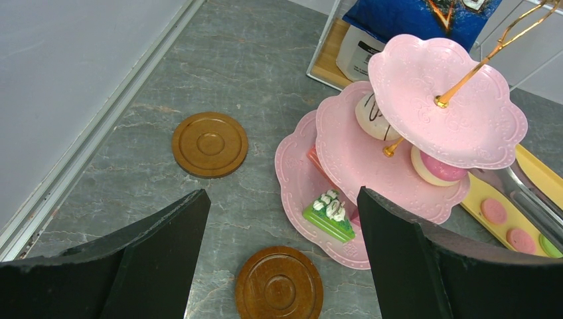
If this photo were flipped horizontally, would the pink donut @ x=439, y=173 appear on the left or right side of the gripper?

Left

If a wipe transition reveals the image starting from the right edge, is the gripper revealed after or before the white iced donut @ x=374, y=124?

After

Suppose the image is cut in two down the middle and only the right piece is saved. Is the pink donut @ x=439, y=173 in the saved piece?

Yes

